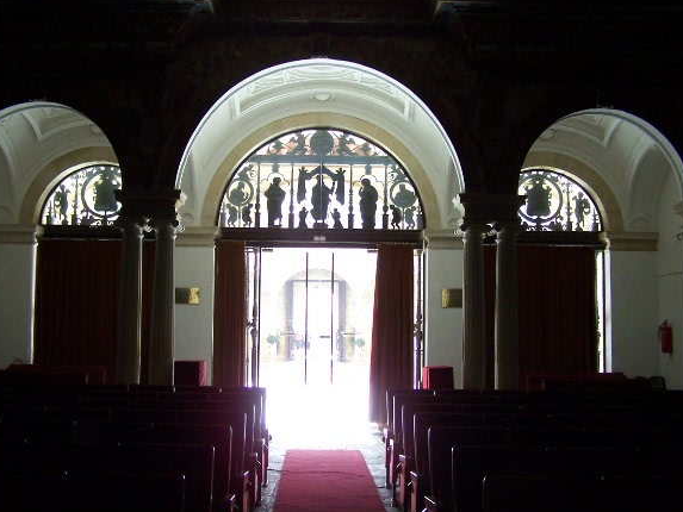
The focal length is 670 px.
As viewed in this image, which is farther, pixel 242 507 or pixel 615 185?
pixel 615 185

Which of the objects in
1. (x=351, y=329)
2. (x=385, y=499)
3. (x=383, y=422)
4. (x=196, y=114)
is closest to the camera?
(x=385, y=499)

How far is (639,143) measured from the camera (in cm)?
1186

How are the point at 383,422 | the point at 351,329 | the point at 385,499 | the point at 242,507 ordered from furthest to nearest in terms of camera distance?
the point at 351,329
the point at 383,422
the point at 385,499
the point at 242,507

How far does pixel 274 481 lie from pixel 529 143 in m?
5.31

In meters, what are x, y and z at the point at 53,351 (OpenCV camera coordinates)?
(-5.21, 1.73, 11.80)

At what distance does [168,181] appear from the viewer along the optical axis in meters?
8.52

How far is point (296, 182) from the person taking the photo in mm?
12645

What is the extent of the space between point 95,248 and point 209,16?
17.9 ft

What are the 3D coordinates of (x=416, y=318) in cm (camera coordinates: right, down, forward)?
(137, 114, 1226)

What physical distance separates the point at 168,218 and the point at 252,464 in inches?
175

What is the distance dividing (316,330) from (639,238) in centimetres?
1062

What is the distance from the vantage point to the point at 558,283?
41.3 ft

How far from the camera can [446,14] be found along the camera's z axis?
8.62m

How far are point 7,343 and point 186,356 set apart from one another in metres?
3.26

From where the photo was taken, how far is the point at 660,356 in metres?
12.2

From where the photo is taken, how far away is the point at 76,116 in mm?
11595

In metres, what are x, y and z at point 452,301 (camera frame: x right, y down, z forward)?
(1.94, 0.81, 11.84)

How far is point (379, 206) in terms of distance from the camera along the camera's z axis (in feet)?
41.6

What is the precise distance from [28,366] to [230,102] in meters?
5.29

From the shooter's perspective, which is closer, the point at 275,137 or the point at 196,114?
the point at 196,114

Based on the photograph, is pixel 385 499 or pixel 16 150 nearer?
pixel 385 499

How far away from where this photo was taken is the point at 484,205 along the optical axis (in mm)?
8672
